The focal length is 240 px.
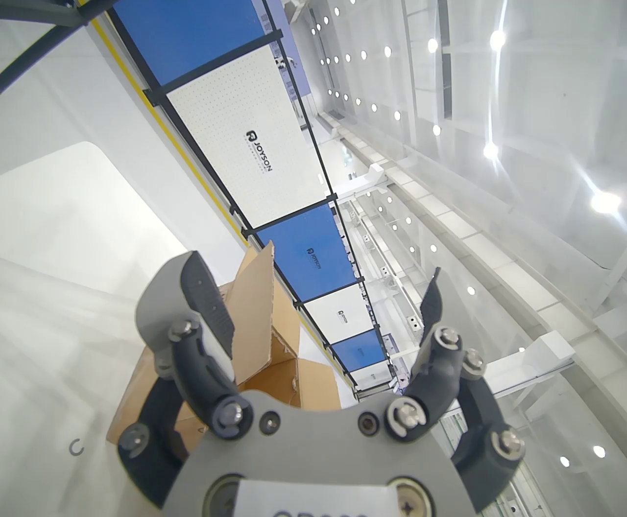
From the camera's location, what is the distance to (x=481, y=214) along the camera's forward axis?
5151mm

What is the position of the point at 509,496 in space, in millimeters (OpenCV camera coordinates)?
(4369, 5456, 4625)

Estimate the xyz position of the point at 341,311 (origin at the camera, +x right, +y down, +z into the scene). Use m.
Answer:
(0.419, 0.951, 4.214)

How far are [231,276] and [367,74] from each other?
672.9 cm

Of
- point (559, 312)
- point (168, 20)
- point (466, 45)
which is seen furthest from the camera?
point (559, 312)

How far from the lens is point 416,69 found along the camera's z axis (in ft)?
14.970

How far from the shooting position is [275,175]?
2.515 metres

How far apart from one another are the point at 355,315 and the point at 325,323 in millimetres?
570

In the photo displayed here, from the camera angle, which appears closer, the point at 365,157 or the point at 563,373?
the point at 563,373

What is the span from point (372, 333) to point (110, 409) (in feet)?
15.320

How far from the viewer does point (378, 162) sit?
23.316 feet

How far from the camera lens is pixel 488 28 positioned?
9.761ft

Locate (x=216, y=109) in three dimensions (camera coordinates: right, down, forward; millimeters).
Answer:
(-916, -1335, 2028)

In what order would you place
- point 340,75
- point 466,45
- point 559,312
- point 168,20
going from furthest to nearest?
point 340,75, point 559,312, point 466,45, point 168,20

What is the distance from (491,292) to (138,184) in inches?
260.25

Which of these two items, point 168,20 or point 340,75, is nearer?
point 168,20

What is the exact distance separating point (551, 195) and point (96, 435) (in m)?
5.283

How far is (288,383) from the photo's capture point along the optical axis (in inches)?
22.99

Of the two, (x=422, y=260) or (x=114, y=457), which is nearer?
(x=114, y=457)

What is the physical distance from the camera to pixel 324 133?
7.734 meters

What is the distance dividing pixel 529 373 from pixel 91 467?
266.82 inches

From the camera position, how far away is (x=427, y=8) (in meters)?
3.593

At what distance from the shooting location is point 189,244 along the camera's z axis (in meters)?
1.780
